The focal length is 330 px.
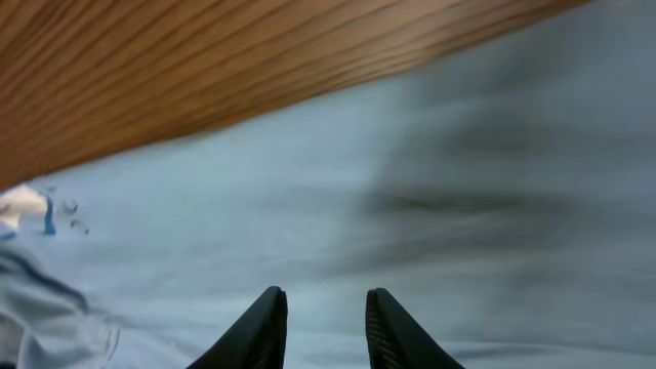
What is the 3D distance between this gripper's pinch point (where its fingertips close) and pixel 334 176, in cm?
8.3

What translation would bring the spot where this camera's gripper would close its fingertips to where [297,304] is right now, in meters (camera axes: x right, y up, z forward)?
(-0.017, -0.041, 0.111)

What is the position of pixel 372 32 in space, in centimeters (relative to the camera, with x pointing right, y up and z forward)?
(2.0, 6.3, 13.9)

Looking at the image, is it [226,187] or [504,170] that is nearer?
[504,170]

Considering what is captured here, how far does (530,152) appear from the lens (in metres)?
0.135

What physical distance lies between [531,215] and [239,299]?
0.177 meters

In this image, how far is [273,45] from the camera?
156 mm

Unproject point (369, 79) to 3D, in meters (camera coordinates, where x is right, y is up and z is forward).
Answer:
(0.020, 0.046, 0.147)

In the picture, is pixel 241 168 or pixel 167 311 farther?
pixel 167 311

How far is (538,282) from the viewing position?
0.153m

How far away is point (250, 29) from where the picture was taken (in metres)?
0.157

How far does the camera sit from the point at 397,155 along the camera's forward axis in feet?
0.505

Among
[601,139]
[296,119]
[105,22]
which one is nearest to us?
[601,139]

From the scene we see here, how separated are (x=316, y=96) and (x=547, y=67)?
3.70 inches

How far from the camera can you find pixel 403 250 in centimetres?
17.1

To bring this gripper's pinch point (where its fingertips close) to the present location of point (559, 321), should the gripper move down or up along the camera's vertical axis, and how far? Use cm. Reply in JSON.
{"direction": "down", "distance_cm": 3.1}

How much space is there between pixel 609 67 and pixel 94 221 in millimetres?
309

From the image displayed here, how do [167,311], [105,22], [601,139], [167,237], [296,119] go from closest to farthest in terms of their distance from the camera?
1. [601,139]
2. [296,119]
3. [105,22]
4. [167,237]
5. [167,311]

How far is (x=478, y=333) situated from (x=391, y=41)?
0.152 meters

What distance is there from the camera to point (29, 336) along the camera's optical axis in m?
0.335

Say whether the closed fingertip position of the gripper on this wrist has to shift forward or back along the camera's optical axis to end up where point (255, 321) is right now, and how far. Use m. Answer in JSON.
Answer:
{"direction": "back", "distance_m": 0.025}

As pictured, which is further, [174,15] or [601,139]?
[174,15]

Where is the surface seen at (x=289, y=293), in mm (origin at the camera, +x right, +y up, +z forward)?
(-22, -68, 204)

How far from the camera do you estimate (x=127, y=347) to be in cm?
29.7

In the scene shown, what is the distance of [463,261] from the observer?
0.530ft

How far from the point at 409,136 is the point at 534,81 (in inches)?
2.02

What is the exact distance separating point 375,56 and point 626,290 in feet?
0.482
